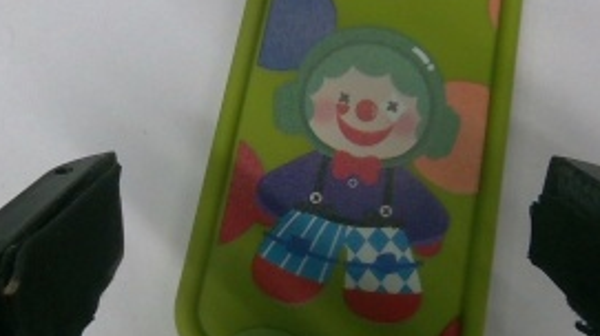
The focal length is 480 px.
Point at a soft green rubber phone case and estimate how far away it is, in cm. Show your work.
Location: (333, 295)
Opposite edges: (219, 122), (501, 155)
Size in pixels = √((501 - 219)² + (155 - 122)²) = 284 px
Physical size ≈ 7.4 cm
Depth = focal length · physical size / size in pixels = 480 · 7.4 / 284 = 12.5 cm
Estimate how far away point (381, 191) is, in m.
0.123
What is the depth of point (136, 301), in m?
0.133
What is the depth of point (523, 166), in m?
0.132
